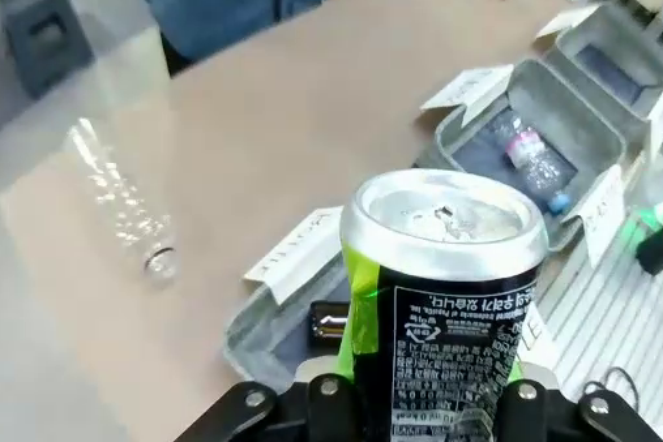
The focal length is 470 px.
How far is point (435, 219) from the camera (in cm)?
10.4
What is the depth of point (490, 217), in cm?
10.4
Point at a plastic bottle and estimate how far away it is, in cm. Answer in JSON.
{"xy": [534, 159], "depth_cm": 73.5}
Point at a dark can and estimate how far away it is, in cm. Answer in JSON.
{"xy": [447, 247], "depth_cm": 9.0}
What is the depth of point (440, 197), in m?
0.108
